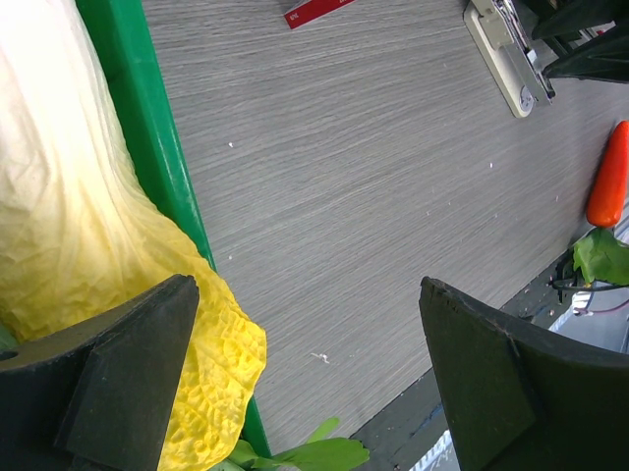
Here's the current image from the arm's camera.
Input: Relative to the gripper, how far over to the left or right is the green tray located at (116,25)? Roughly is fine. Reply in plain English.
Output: My estimate is 7 centimetres to the left.
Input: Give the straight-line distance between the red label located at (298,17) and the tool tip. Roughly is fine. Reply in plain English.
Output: Approximately 18 centimetres.
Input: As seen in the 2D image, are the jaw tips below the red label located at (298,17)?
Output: Yes.
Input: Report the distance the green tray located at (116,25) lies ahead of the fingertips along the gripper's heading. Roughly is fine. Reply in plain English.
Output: Still 7 centimetres.
